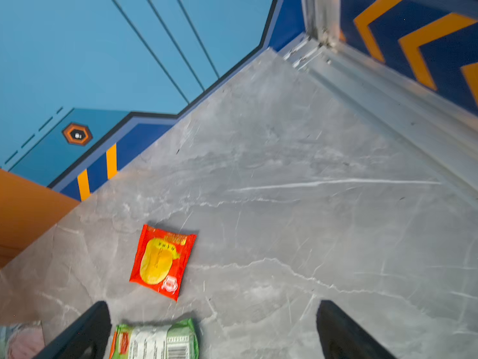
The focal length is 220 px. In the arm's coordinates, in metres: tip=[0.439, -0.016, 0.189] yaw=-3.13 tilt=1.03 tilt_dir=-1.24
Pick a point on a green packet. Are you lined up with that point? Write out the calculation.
Green packet: at (154, 353)
Spot straight below the gripper: (289, 314)
Gap right in the picture ≈ -0.165 m
Gap up in the picture ≈ -0.040 m
Picture right, in the arm's axes = (cos(yaw), sin(yaw)) = (cos(-3.13), sin(-3.13)) = (-1.000, -0.012)
Picture up, in the arm's axes = (-sin(yaw), cos(yaw)) = (0.012, -1.000)
Move = gap right × picture right + gap up × picture up = -0.165 × (-1.000, -0.012) + (-0.040) × (0.012, -1.000) = (0.165, 0.042) m
Goal = tip + move = (0.439, -0.016) + (0.165, 0.042) = (0.604, 0.026) m
Length of the move = √(0.165² + 0.042²) = 0.170 m
Lined up (within 0.02 m)? 0.170 ≥ 0.02, so no
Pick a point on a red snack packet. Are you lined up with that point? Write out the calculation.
Red snack packet: at (164, 249)
Spot straight below the gripper: (289, 314)
Gap right in the picture ≈ -0.163 m
Gap up in the picture ≈ 0.078 m
Picture right, in the arm's axes = (cos(yaw), sin(yaw)) = (cos(-3.13), sin(-3.13)) = (-1.000, -0.012)
Picture up, in the arm's axes = (-sin(yaw), cos(yaw)) = (0.012, -1.000)
Move = gap right × picture right + gap up × picture up = -0.163 × (-1.000, -0.012) + 0.078 × (0.012, -1.000) = (0.164, -0.076) m
Goal = tip + move = (0.439, -0.016) + (0.164, -0.076) = (0.603, -0.092) m
Length of the move = √(0.164² + (-0.076)²) = 0.181 m
Lined up (within 0.02 m)? 0.181 ≥ 0.02, so no
